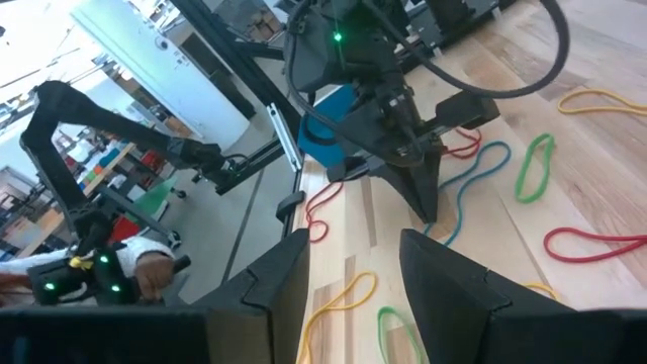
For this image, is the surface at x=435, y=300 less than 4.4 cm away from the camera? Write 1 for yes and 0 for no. 0
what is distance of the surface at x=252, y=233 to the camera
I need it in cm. 245.6 cm.
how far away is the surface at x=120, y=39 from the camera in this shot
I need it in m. 3.446 m.
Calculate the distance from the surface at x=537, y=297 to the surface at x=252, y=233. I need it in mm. 2488 mm.
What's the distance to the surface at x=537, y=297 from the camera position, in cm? 6.3 cm.
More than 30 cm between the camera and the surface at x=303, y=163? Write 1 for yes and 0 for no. 1
